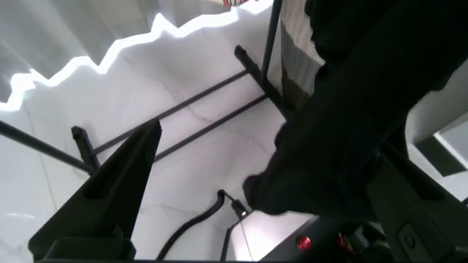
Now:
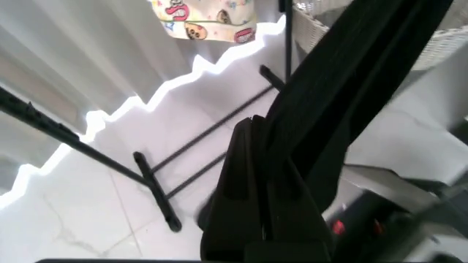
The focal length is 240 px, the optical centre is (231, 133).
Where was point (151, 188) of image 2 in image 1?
[89, 173]
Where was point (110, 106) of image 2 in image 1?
[48, 67]
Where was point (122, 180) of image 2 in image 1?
[54, 159]
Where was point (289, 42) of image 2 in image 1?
[274, 22]
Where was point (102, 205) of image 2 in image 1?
[23, 189]
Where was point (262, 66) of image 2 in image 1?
[237, 47]
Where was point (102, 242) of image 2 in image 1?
[16, 236]
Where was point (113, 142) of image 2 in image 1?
[47, 112]
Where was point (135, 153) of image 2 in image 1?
[74, 128]
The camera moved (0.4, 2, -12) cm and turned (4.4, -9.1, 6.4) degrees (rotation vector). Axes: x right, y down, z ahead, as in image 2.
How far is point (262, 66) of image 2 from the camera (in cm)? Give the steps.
In image 1: (237, 47)
Lens distortion: small
Without the rotation = (237, 47) rotated by (-4.4, 9.1, -6.4) degrees = (266, 64)
Disparity in x = 266 - 262 = 4 px, too small to triangulate
Depth ≈ 118.4 cm
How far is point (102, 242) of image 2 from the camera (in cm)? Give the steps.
In image 1: (16, 236)
Lens distortion: small
Without the rotation = (16, 236) rotated by (-4.4, 9.1, -6.4) degrees = (82, 265)
Disparity in y = 265 - 242 = 23 px
Pixels from centre = 265 - 133 = 132 px
Depth = (focal length × move down - pixels from centre × move ahead) / disparity = (240 × 2 - 132 × (-12)) / 23 = (480 - (-1584)) / 23 = 2064 / 23 = 89.7 cm
